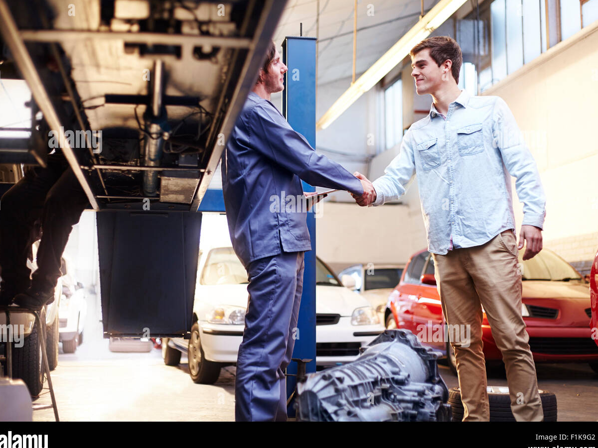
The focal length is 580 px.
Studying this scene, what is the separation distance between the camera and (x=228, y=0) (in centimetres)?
129

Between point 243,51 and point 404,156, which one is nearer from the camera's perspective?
point 243,51

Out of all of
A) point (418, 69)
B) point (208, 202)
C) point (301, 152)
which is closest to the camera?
point (301, 152)

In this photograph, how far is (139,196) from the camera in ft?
9.57

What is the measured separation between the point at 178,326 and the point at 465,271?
168 centimetres

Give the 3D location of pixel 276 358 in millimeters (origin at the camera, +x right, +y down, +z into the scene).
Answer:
(-83, 491, 2112)

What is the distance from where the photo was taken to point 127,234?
3228 millimetres

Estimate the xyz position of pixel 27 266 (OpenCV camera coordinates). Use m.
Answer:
(-1.33, 0.21, 2.83)

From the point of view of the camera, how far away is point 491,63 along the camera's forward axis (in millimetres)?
11468

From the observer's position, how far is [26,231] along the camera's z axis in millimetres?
2814

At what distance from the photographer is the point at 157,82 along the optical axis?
158 cm

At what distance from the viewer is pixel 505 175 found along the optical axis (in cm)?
255

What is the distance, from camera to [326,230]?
53.8 feet

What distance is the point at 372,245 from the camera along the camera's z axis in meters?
16.7

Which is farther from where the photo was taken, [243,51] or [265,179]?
[265,179]

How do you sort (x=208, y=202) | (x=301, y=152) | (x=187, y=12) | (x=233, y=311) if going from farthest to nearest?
(x=233, y=311) → (x=208, y=202) → (x=301, y=152) → (x=187, y=12)

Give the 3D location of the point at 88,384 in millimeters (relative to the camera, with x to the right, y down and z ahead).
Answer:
(-1747, 1329, 4780)

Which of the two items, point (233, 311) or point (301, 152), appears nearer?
point (301, 152)

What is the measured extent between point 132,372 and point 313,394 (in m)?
4.39

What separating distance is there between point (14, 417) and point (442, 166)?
193 centimetres

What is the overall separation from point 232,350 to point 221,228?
51.5 inches

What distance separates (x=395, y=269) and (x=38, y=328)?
892cm

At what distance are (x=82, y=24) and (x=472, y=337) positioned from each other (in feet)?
6.25
